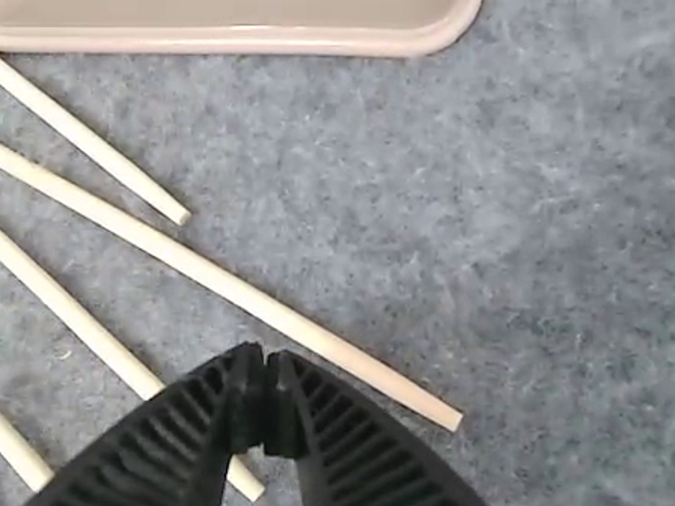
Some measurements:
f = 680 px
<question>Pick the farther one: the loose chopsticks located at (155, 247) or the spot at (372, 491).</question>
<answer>I'd go with the loose chopsticks located at (155, 247).</answer>
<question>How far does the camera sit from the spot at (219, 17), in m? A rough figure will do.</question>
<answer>Roughly 0.17m from the viewpoint.</answer>
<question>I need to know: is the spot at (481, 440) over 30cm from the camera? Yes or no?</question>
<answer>no</answer>
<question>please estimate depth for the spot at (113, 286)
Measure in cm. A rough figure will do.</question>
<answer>The depth is 17cm.</answer>
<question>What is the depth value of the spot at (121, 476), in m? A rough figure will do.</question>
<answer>Maybe 0.09m.</answer>
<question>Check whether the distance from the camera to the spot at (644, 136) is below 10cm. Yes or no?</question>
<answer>no</answer>
